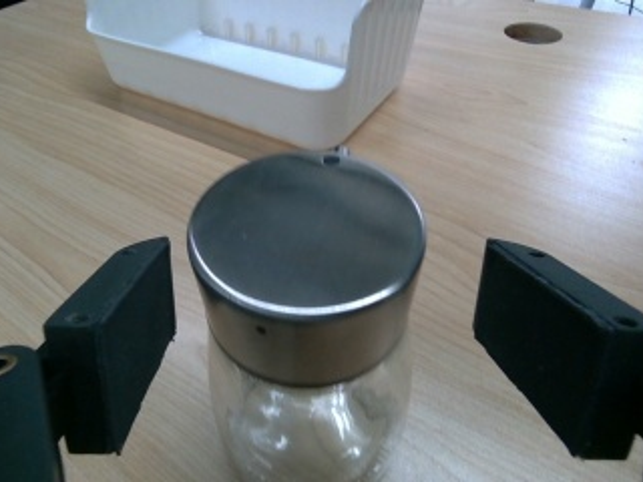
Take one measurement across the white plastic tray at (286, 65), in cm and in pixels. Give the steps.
Real size ≈ 22.1 cm
Edges: (111, 74), (402, 74)
Size in the image = 402 − 111 = 291 px
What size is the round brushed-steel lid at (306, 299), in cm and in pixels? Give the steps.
Real size ≈ 5.6 cm
Edges: (306, 153), (306, 384)
Size in the image = 384 − 153 = 231 px
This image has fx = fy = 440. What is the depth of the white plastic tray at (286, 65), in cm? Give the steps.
Distance = focal length × real size / size in the image = 440 × 22.1 / 291 = 33.4 cm
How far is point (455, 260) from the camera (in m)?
0.220
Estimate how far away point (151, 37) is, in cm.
38.2
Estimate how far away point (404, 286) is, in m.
0.083
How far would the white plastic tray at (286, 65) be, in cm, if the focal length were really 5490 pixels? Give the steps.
Distance = focal length × real size / size in the image = 5490 × 22.1 / 291 = 416.9 cm
